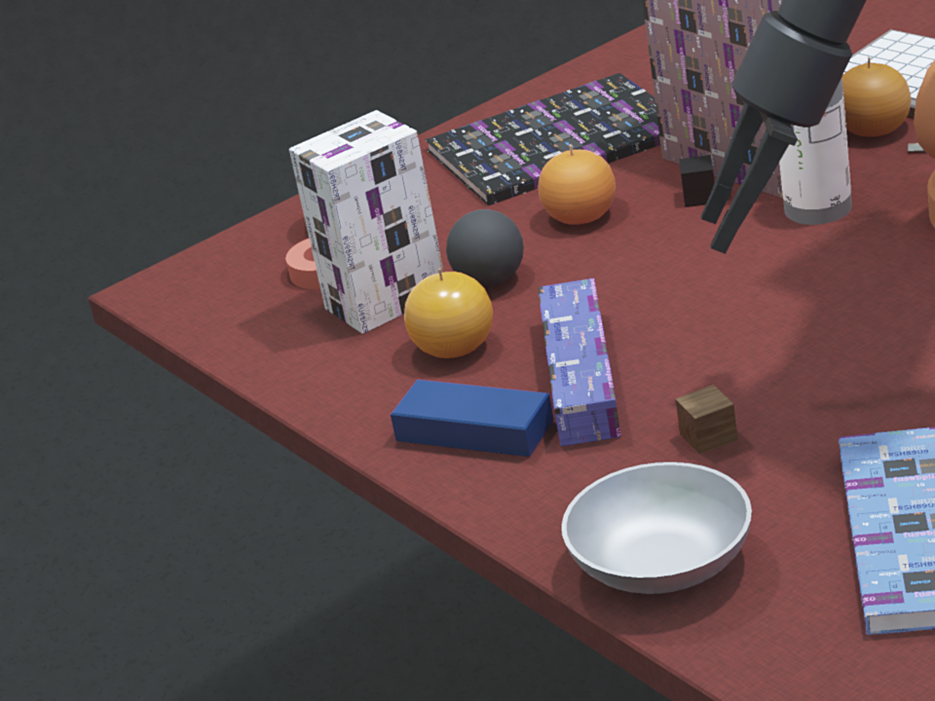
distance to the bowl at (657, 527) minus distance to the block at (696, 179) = -0.38 metres.
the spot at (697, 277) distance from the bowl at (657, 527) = 0.35 metres.
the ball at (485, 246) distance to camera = 1.83 metres.
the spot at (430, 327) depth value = 1.75 metres.
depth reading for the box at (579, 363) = 1.68 metres.
